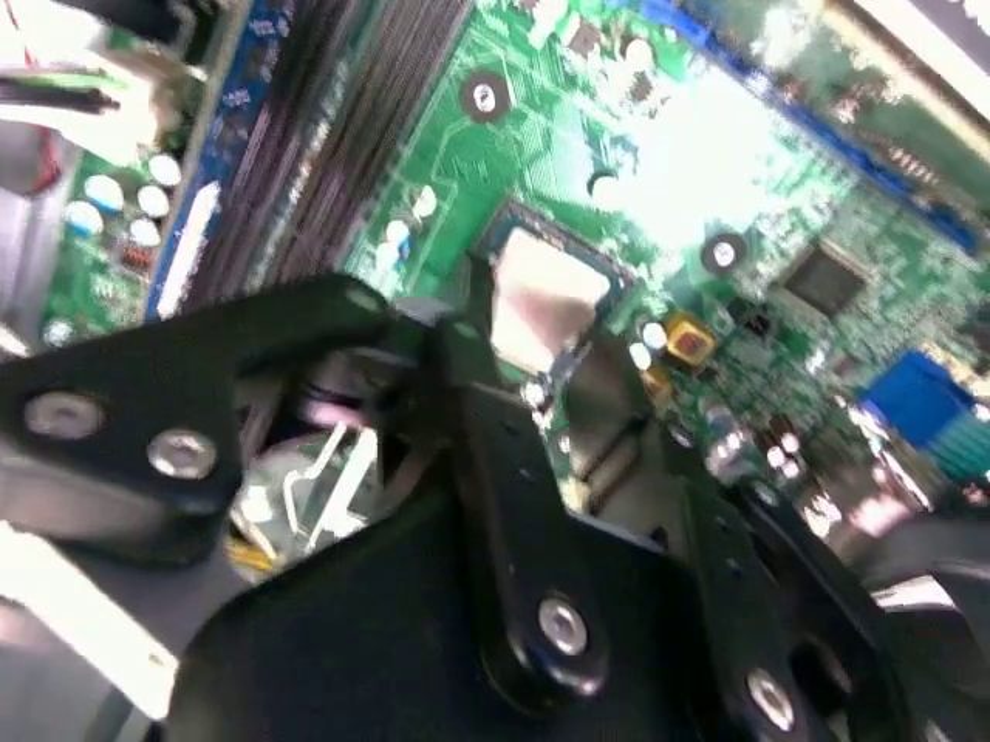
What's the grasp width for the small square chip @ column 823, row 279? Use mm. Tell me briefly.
To fit around the small square chip @ column 823, row 279, the fingers should spread 14 millimetres.
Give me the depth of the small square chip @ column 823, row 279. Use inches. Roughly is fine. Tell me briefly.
The small square chip @ column 823, row 279 sits 7 inches from the camera.
